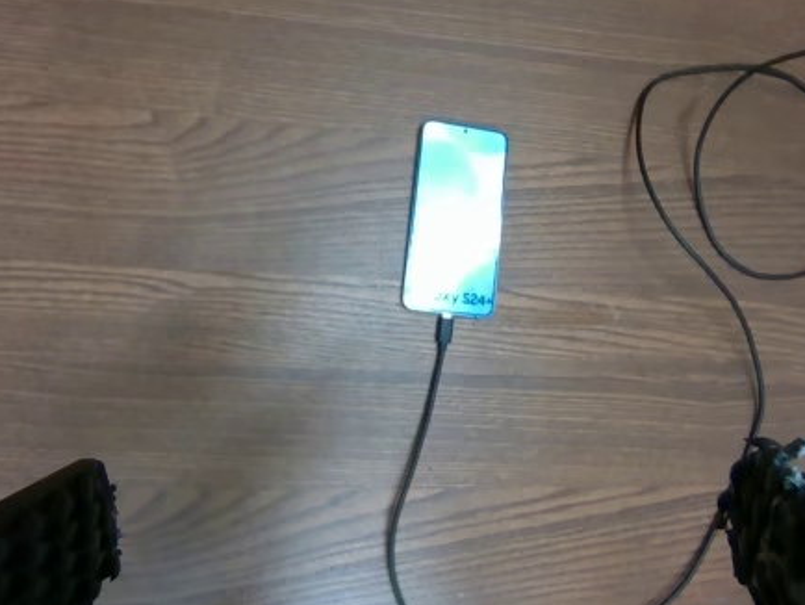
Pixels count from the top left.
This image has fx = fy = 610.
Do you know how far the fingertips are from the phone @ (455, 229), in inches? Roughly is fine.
About 16 inches

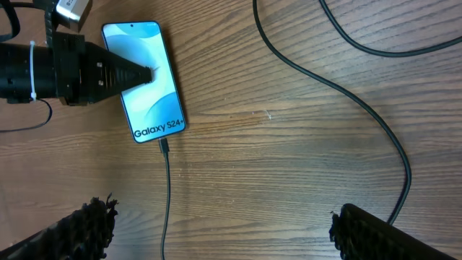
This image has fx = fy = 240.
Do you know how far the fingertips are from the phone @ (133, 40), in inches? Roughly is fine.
About 11 inches

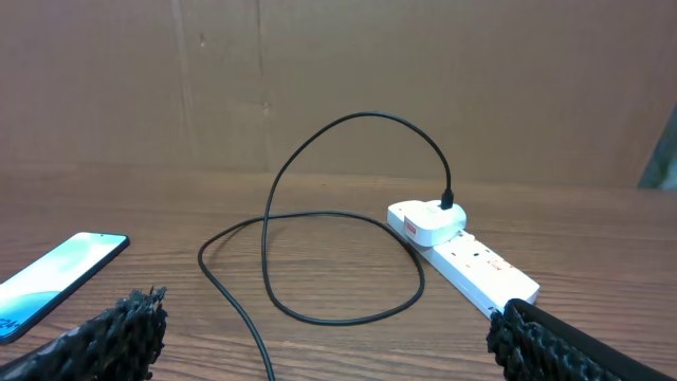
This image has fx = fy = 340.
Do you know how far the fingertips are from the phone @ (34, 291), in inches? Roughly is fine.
About 16 inches

